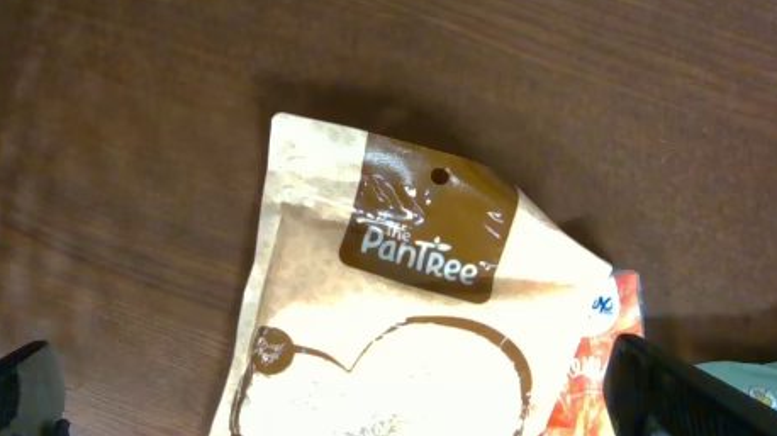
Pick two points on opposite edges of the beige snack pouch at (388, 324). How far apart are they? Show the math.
Actual size ≈ 15.1 cm
Edge pixels: (244, 295), (570, 362)
Size in the image = √((570 − 244)² + (362 − 295)²) = 333 px
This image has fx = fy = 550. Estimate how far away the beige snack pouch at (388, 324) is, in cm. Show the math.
Distance from the camera = focal length × actual size ÷ size in the image = 550 × 15.1 ÷ 333 = 24.9 cm
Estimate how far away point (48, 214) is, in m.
0.276
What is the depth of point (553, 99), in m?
0.271
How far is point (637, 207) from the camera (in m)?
0.268
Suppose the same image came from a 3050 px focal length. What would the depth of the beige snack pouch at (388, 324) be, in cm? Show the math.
Distance from the camera = focal length × actual size ÷ size in the image = 3050 × 15.1 ÷ 333 = 138.3 cm
